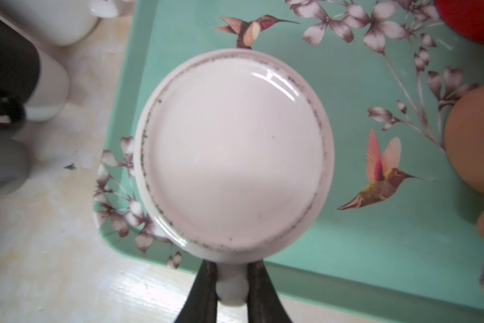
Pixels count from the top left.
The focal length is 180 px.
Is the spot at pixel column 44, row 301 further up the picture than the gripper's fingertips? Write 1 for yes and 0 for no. 0.
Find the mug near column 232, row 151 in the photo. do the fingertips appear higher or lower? The fingertips are lower in the photo.
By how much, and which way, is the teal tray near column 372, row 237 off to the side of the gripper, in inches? Relative to the jaws, the side-to-side position of the teal tray near column 372, row 237 is 4.4 inches to the right.
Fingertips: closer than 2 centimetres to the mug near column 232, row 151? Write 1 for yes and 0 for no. 0
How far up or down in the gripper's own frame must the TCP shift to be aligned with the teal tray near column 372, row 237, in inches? The up/down move of the end effector in its own frame that lines it up with the teal tray near column 372, row 237 is 1.3 inches down.
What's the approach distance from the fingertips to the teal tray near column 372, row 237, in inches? Depth-wise, along the approach, the teal tray near column 372, row 237 lies in front of the fingers by 1.5 inches.
